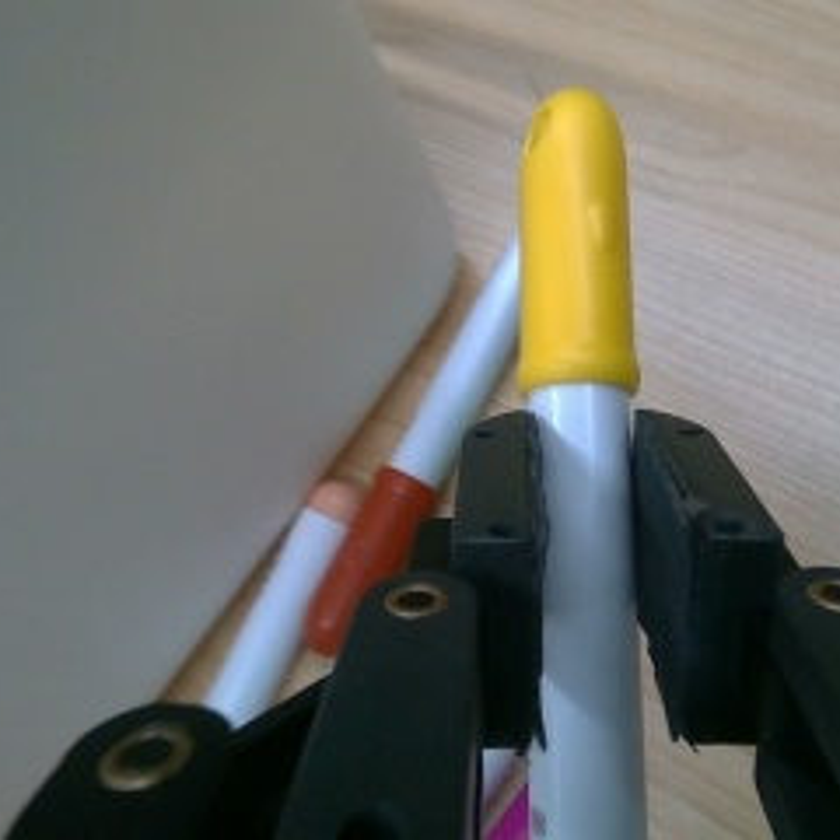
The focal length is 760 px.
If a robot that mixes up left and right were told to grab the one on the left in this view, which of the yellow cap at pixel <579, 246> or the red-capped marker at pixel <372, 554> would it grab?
the yellow cap
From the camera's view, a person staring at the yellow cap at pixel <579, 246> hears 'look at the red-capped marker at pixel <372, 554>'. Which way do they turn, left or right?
left
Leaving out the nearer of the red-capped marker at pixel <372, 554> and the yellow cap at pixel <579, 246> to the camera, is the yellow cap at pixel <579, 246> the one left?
no
